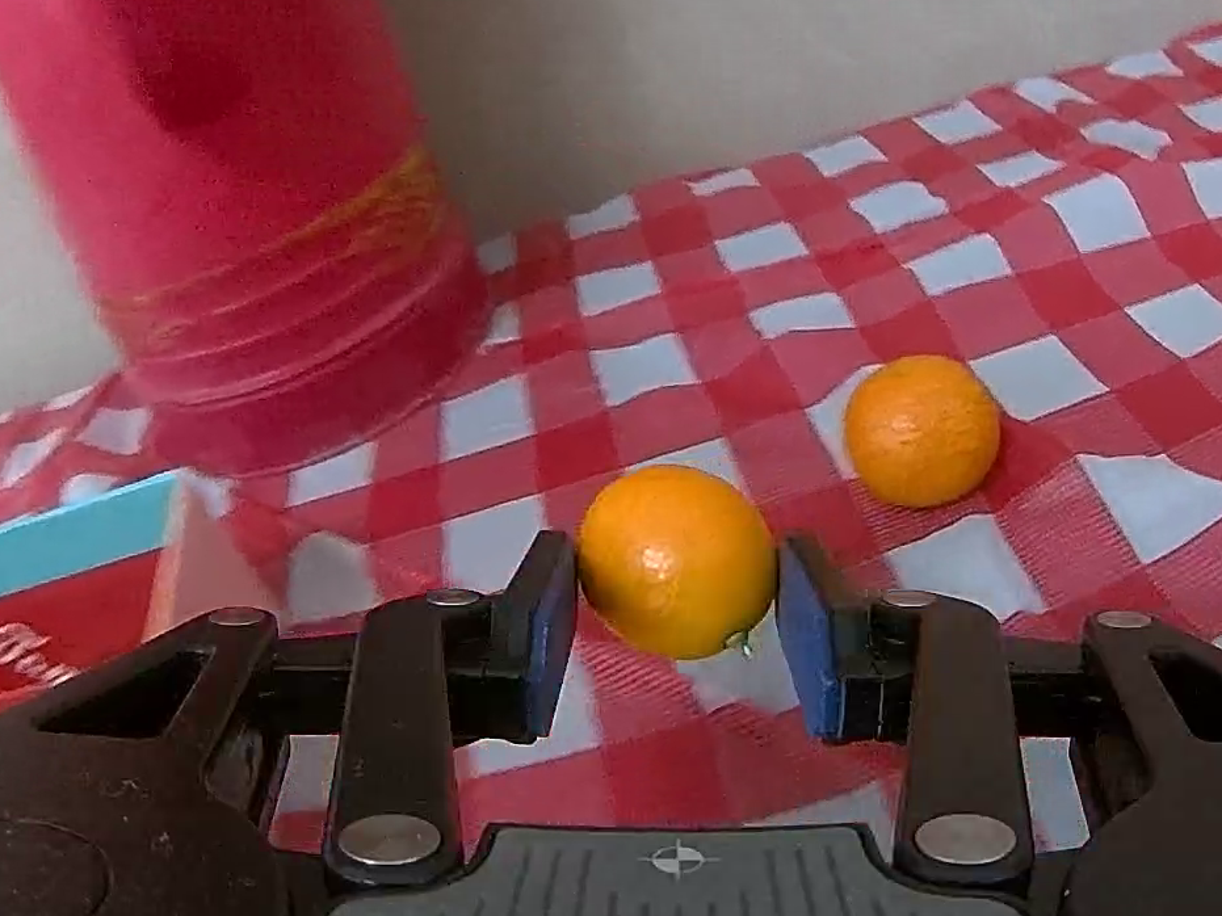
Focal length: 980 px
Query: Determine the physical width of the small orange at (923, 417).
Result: 3.9 cm or so.
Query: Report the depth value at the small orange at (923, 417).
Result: Close to 23.1 cm.
